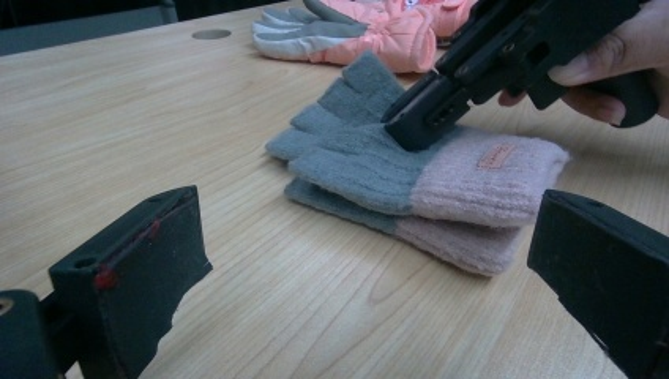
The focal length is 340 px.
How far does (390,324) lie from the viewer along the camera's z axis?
136 mm

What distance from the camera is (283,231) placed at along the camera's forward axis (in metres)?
0.175

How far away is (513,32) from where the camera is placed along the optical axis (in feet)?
0.508

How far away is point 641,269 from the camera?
0.207ft

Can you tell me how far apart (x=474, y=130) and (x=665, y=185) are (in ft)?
0.429

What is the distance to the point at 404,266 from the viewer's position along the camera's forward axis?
15.9 cm

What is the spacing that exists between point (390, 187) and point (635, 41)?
0.133m

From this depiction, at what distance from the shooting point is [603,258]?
7.0 cm

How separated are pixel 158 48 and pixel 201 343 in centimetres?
38.2

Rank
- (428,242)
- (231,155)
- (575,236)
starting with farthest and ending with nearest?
(231,155) → (428,242) → (575,236)

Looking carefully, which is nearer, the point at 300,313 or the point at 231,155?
the point at 300,313

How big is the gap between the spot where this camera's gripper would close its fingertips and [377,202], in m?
0.053

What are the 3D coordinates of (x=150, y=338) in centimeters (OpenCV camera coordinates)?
(-3.8, 3.1, 7.0)

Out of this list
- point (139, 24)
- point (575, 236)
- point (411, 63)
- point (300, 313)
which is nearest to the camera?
point (575, 236)

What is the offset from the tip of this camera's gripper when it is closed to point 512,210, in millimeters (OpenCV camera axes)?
(55, 0, 10)

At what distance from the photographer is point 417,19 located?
32.2 centimetres

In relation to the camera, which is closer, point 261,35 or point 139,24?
point 261,35

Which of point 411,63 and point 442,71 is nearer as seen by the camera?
point 442,71

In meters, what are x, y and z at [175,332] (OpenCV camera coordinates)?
(-0.061, 0.055, 0.132)

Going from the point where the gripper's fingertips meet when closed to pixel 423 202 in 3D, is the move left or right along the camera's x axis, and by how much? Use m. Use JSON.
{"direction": "right", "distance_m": 0.031}

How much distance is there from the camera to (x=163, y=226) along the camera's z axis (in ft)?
0.244

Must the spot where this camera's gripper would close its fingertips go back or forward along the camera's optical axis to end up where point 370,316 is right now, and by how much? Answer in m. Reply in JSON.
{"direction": "forward", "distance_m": 0.026}

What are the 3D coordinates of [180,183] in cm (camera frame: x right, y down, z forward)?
(-9.1, -0.4, 20.2)

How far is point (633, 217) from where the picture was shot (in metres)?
0.189

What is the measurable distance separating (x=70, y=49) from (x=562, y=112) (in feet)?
1.683

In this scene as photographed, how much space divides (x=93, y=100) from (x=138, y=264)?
0.958ft
